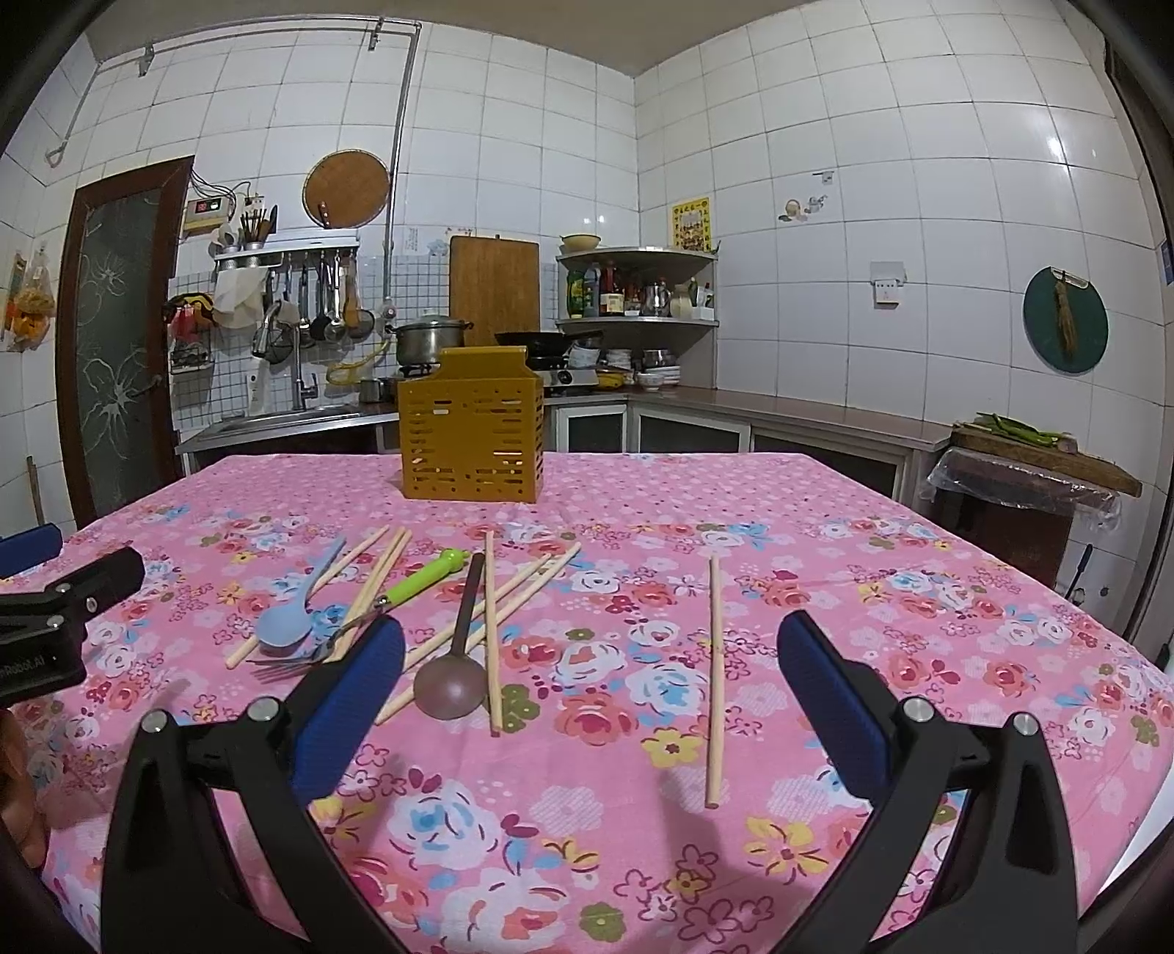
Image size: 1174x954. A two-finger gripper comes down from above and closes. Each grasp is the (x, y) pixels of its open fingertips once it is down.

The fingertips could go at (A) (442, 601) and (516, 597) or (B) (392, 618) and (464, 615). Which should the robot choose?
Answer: A

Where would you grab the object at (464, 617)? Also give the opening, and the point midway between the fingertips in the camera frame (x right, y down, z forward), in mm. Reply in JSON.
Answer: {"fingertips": [[445, 601], [512, 597]], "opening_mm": 43, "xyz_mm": [-70, 75, 275]}

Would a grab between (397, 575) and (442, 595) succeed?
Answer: Yes

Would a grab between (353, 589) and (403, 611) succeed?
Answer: No

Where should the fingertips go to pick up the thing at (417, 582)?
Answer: [[400, 572], [454, 591]]

